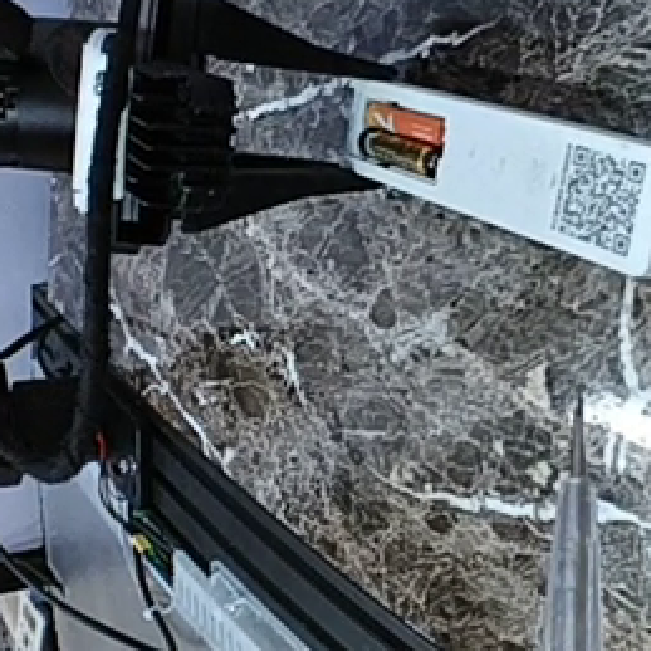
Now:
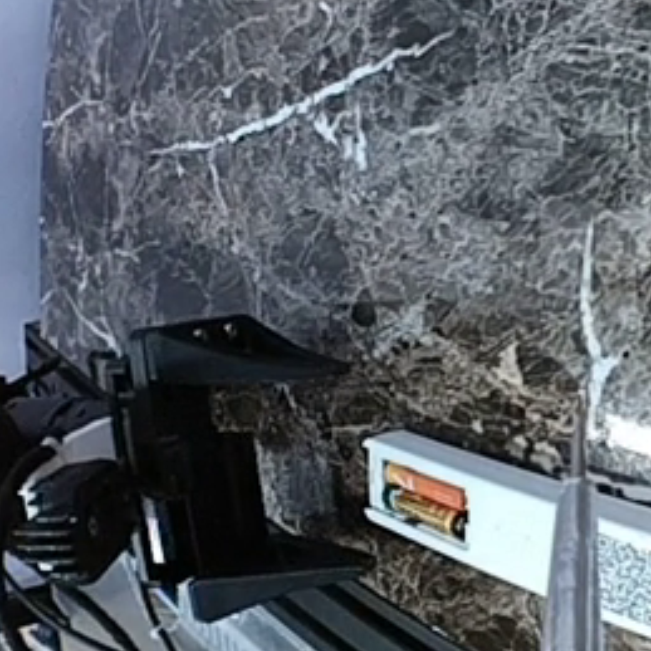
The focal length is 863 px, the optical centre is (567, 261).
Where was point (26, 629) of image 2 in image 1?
[19, 595]
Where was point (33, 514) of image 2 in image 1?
moved
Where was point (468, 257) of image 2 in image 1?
[500, 267]
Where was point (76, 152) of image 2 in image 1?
hidden
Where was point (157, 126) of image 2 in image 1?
hidden
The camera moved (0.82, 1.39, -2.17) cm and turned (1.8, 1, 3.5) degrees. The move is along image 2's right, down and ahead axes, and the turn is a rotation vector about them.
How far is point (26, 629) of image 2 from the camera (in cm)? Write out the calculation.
Same point in image 1: (19, 595)
Lens distortion: too large to triangulate
Depth by eye ≈ 75.3 cm
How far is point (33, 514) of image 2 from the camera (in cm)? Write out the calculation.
Same point in image 1: it moved, so can't triangulate
Depth by eye ≈ 23.9 cm
